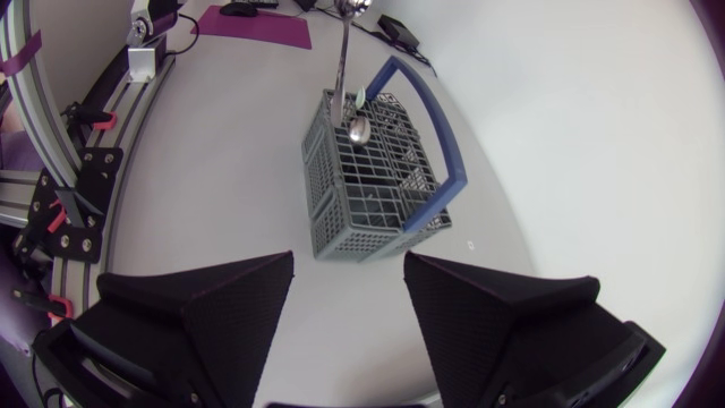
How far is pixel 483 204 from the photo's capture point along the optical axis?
0.59m

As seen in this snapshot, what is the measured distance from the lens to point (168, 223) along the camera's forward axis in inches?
10.57

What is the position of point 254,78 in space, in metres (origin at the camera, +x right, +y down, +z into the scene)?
(-0.205, -0.235, 0.476)

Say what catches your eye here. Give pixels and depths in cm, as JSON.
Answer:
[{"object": "basket", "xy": [368, 193], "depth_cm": 28.1}]

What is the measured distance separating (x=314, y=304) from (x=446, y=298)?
10.49 inches

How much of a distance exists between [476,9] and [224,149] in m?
1.01

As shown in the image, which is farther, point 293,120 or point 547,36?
point 547,36

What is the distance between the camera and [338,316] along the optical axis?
30.7 cm

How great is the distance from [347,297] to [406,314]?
0.322 ft

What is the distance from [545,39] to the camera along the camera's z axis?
514 mm

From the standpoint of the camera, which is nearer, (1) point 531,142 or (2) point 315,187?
(2) point 315,187

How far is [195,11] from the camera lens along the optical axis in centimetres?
54.1

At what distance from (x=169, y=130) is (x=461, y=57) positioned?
97.4cm

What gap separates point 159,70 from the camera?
33.3cm

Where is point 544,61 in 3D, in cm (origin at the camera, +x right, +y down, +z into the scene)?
(57.3, -38.6, 53.7)

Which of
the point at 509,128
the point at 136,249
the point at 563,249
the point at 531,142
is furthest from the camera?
the point at 509,128

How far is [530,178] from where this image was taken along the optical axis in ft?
2.02

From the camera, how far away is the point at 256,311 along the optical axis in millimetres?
75
